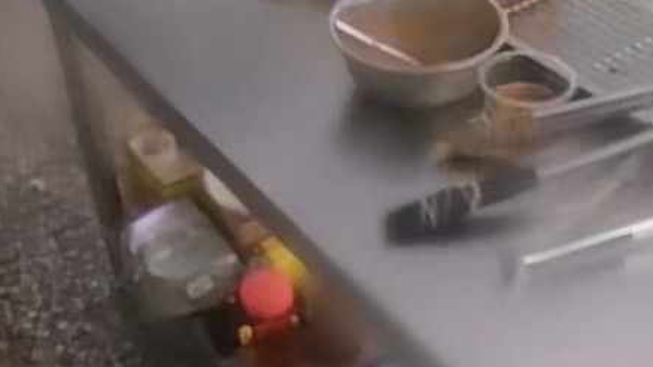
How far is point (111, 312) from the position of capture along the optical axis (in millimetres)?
1850

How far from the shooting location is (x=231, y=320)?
5.071 ft

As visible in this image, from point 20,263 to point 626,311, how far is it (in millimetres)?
1471

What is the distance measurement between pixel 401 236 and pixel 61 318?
1212mm

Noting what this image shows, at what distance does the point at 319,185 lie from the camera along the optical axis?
1278 mm

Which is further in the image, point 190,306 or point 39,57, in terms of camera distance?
point 39,57

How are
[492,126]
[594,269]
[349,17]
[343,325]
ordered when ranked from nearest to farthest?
[594,269]
[492,126]
[349,17]
[343,325]

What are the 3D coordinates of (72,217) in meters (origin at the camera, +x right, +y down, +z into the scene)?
(-0.544, 0.072, 2.057)

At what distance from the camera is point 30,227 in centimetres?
203.5

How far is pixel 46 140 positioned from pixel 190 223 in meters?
0.777

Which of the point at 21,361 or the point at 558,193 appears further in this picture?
the point at 21,361

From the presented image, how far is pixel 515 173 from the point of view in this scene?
84.8 centimetres

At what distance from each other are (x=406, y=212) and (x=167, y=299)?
84.3cm

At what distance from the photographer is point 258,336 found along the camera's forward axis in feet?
4.881

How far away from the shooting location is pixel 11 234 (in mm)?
2022

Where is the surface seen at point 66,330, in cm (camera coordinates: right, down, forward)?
(-49.5, 28.0, 183.0)

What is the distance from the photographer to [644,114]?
87.2 cm

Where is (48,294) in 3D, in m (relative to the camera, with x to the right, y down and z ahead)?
(-0.550, 0.220, 1.904)

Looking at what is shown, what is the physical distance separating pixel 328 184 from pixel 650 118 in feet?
1.656

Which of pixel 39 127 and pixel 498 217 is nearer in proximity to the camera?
pixel 498 217

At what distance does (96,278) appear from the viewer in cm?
192.2

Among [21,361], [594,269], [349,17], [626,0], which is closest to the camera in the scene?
[594,269]

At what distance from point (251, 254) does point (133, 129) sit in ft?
1.146
